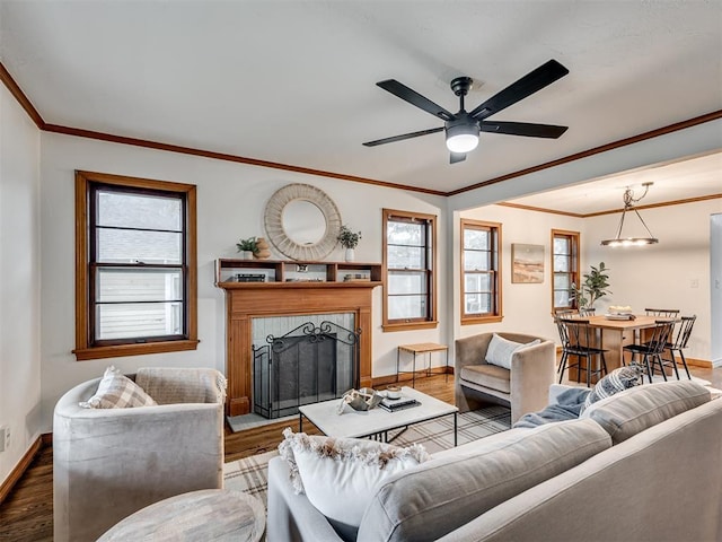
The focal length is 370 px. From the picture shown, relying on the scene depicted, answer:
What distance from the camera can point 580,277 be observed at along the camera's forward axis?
22.7 feet

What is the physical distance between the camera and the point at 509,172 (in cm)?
433

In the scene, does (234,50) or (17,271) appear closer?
(234,50)

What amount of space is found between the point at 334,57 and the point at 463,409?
3.19 metres

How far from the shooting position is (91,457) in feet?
5.72

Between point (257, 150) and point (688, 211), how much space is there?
253 inches

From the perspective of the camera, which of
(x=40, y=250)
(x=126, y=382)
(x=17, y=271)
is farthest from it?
(x=40, y=250)

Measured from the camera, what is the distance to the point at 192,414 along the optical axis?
188cm

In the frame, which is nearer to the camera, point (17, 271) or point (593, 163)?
point (17, 271)

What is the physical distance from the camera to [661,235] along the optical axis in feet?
19.7

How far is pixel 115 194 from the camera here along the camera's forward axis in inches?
132

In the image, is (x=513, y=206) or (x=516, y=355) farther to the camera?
(x=513, y=206)

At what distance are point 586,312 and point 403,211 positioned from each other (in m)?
3.52

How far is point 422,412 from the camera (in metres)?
2.55

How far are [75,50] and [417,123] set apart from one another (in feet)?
7.35

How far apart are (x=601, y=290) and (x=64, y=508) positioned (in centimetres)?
761

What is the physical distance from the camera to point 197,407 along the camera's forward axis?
6.27ft

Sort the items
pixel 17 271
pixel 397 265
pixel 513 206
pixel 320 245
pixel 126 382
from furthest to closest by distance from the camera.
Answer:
pixel 513 206 → pixel 397 265 → pixel 320 245 → pixel 17 271 → pixel 126 382

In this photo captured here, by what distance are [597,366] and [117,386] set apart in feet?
17.4

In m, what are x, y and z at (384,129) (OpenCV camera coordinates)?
(0.19, -1.18, 3.08)

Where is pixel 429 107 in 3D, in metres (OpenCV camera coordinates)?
(0.40, -0.95, 2.14)

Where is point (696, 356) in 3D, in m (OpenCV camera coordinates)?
(5.09, 1.29, 5.59)

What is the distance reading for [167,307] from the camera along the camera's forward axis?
3551 mm
